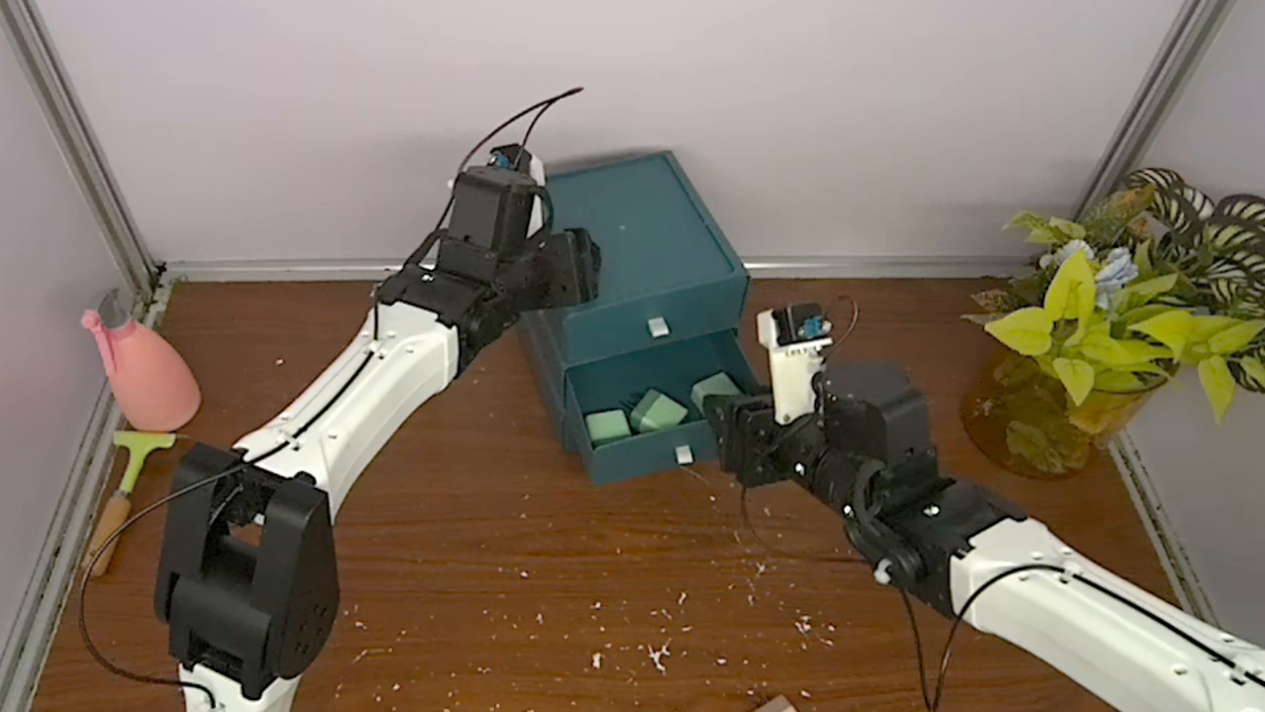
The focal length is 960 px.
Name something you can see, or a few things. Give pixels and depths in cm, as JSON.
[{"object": "amber glass vase", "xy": [1064, 389], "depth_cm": 80.0}, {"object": "green artificial plant", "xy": [1155, 275], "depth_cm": 86.9}]
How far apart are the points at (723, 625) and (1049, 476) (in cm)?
40.7
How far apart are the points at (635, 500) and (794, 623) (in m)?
0.20
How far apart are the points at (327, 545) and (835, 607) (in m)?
0.58
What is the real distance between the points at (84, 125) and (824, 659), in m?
0.98
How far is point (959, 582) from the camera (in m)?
0.59
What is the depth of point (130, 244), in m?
1.22
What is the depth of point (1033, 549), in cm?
57.3
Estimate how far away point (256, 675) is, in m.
0.56
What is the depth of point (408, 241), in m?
0.75
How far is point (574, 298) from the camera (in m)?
0.85
